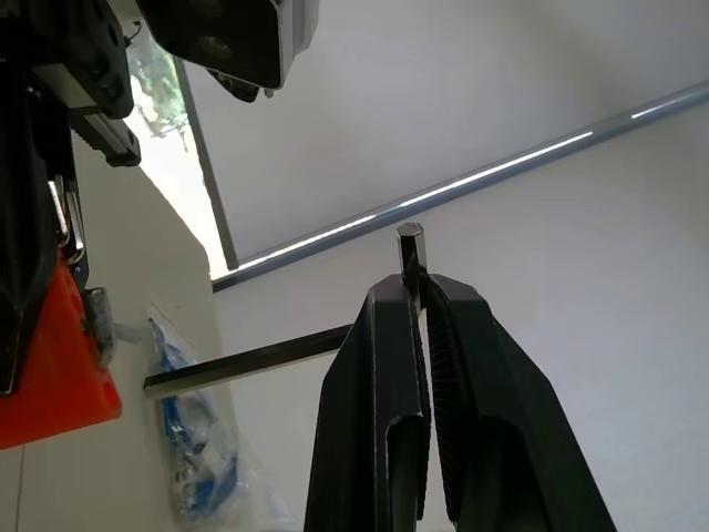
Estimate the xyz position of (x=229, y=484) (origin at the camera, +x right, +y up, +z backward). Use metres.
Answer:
(-0.127, -0.231, -0.451)

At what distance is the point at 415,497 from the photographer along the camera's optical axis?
62 millimetres

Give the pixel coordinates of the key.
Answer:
(250, 364)

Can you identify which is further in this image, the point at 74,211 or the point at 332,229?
the point at 332,229

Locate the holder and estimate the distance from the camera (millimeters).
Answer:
(54, 354), 92 millimeters

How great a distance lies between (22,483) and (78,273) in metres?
0.226

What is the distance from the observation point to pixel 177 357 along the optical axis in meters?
0.462

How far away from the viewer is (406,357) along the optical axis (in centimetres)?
6.7

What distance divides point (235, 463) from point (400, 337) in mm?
475

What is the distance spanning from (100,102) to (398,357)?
0.384 ft

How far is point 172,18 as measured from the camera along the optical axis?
12.2cm

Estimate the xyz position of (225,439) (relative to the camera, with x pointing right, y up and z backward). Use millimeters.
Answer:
(-139, -193, -476)

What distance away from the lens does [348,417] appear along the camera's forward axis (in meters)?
0.062

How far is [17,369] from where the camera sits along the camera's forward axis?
8.8 cm

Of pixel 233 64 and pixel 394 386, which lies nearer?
pixel 394 386

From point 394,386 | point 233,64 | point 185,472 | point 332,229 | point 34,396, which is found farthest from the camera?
point 332,229

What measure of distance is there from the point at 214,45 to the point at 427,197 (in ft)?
3.191

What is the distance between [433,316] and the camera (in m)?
0.085

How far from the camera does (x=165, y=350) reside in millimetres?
453
